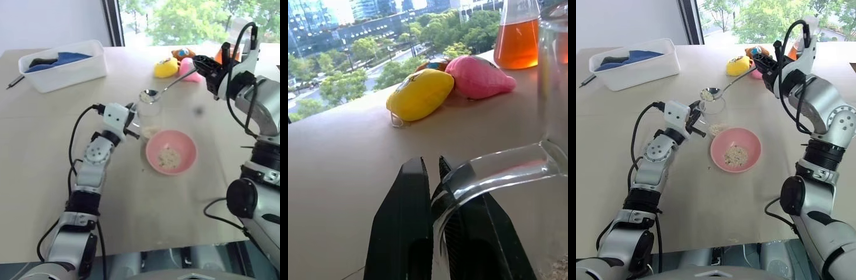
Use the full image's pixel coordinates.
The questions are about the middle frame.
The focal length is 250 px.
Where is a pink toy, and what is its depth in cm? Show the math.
Location: (478, 77)
Endpoints: (451, 61), (499, 94)
Size in the image = sqrt((499 - 451)**2 + (94 - 61)**2) = 58 px
Physical size ~ 8.4 cm
Distance from the camera = focal length * physical size / size in the image = 250 * 8.4 / 58 = 36.2 cm
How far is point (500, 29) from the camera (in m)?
0.415
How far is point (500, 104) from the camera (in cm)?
33.0
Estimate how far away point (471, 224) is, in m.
0.063
